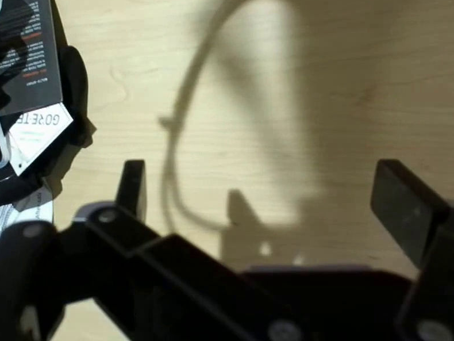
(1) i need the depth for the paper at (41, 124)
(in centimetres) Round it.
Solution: Roughly 30 cm
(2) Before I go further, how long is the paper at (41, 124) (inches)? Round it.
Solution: Roughly 2 in
